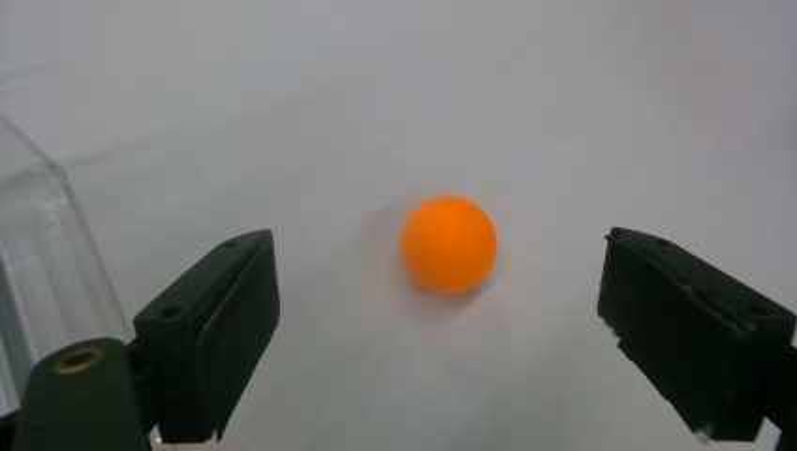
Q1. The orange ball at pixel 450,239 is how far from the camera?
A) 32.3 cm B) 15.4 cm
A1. B

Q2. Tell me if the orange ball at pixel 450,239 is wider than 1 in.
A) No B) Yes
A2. B

